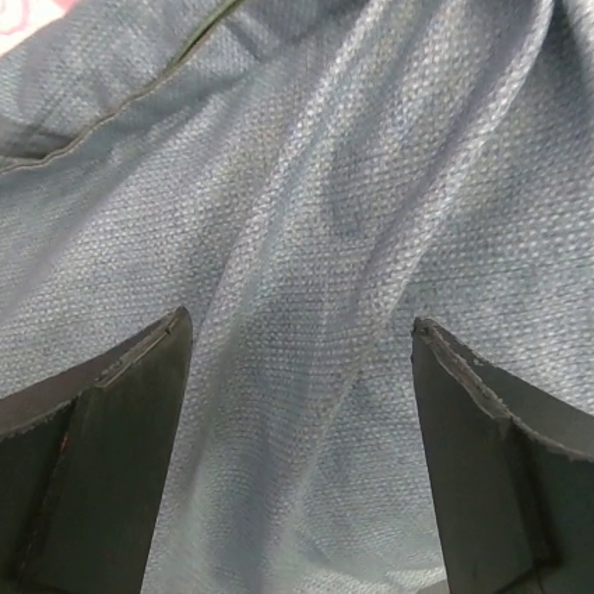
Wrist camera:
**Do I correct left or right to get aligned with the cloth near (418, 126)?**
Right.

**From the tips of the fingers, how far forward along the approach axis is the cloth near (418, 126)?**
About 0.053 m.

